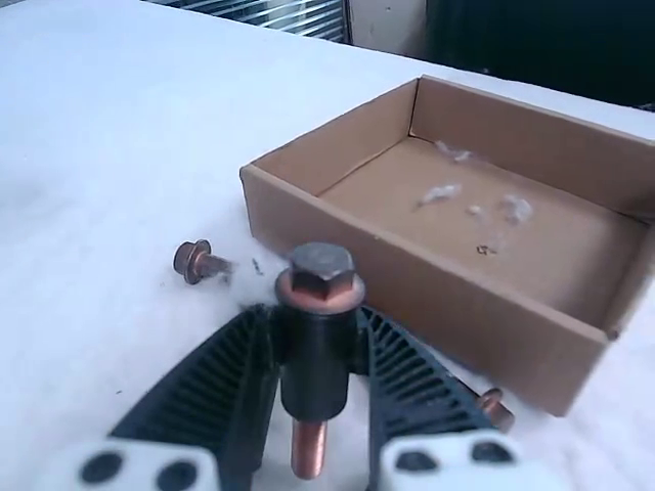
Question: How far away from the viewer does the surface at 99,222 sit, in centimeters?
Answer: 26.3

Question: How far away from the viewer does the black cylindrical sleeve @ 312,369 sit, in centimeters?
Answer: 11.8

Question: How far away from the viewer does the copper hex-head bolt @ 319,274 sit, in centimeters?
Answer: 11.0

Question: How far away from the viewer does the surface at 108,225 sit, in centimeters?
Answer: 26.1

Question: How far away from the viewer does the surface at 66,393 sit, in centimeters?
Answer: 17.8

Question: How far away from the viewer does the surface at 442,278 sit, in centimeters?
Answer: 16.5

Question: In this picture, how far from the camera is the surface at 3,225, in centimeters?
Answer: 26.0

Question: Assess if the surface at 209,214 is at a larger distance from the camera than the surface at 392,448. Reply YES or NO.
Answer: YES

